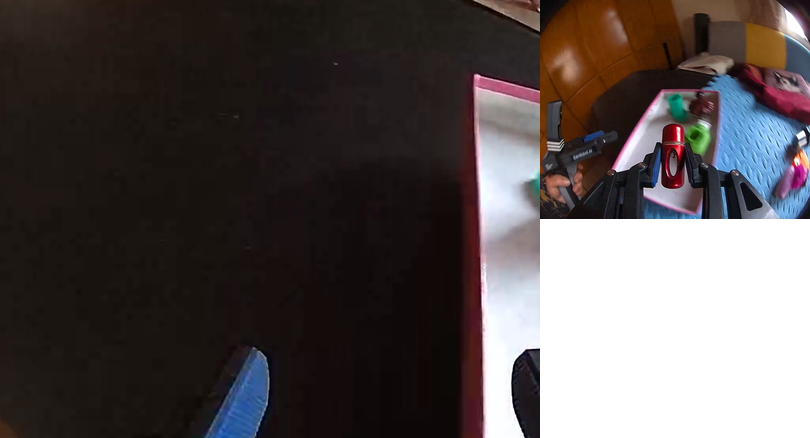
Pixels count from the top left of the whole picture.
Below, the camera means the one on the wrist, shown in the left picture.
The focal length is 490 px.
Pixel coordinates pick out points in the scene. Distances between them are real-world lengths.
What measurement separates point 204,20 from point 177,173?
0.20 meters

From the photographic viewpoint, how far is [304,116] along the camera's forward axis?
1.064ft

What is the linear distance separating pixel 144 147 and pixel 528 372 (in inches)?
10.49

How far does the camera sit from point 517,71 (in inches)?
14.61

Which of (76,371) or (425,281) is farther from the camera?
(425,281)

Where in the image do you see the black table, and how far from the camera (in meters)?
[156,150], 0.304 meters

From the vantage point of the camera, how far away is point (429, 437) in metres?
0.18

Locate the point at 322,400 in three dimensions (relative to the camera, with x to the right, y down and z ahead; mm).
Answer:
(20, 77, 194)

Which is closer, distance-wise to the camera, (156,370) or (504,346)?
(504,346)

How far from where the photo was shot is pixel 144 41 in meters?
0.40

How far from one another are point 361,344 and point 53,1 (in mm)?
503

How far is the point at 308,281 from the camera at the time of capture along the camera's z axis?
0.24 m

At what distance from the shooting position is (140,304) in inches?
9.08

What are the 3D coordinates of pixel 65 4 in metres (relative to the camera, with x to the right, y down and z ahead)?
(-0.240, -0.232, 0.470)

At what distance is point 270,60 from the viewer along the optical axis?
0.37m

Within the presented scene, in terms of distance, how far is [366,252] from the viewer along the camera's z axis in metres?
0.25

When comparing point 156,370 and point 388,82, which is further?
point 388,82

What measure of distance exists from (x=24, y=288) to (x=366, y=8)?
391 mm
